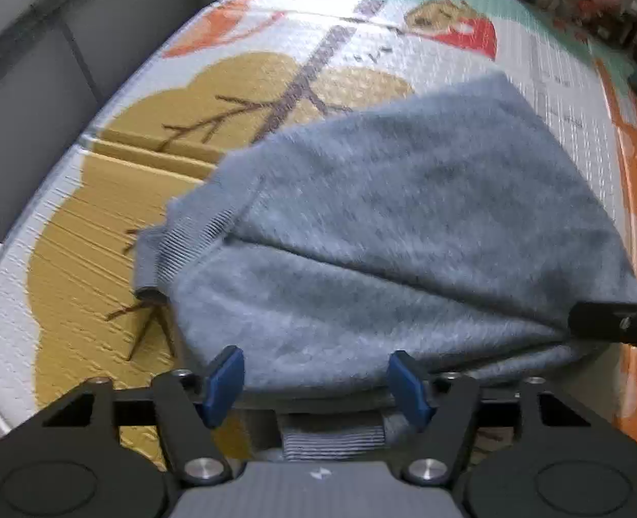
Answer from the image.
Q: pixel (593, 273) or pixel (315, 108) nearer to camera
Answer in a sentence.
A: Comparing pixel (593, 273) with pixel (315, 108), the nearer to the camera is pixel (593, 273).
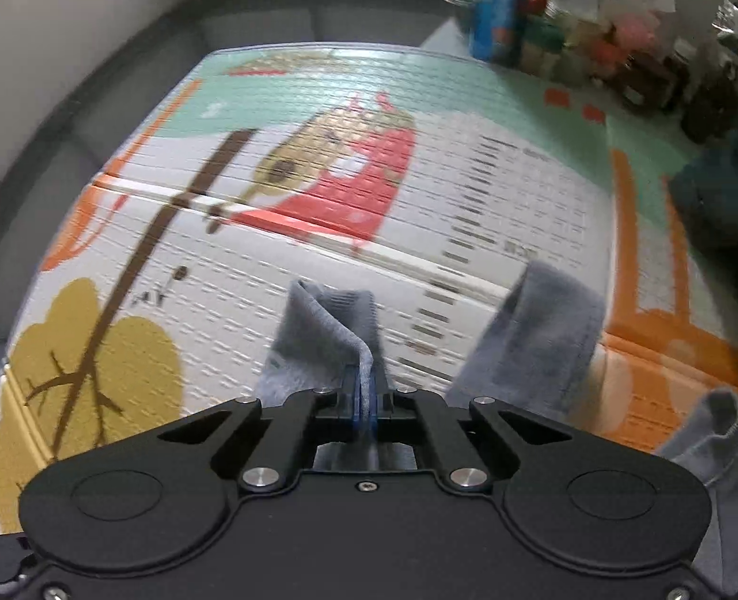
Q: pixel (646, 448) or pixel (133, 60) nearer to camera
Answer in a sentence.
A: Comparing pixel (646, 448) with pixel (133, 60), the nearer to the camera is pixel (646, 448).
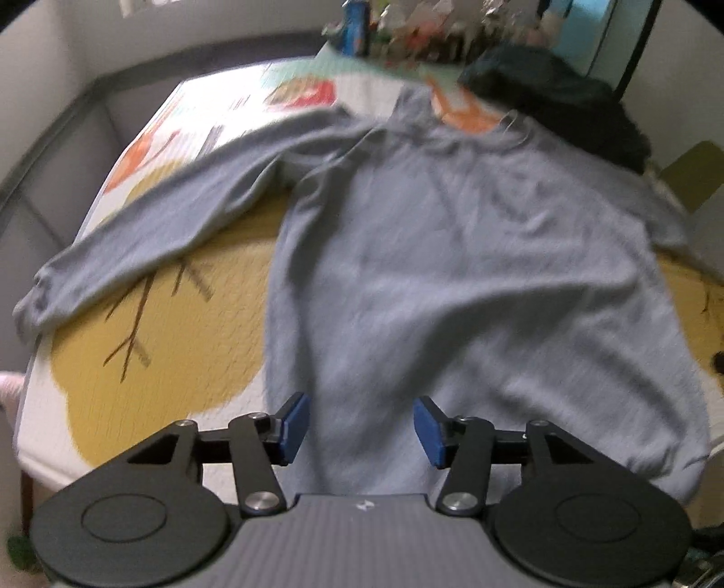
Q: pixel (603, 311) or pixel (601, 228) nearer to camera
Answer in a sentence.
A: Comparing pixel (603, 311) with pixel (601, 228), the nearer to the camera is pixel (603, 311).
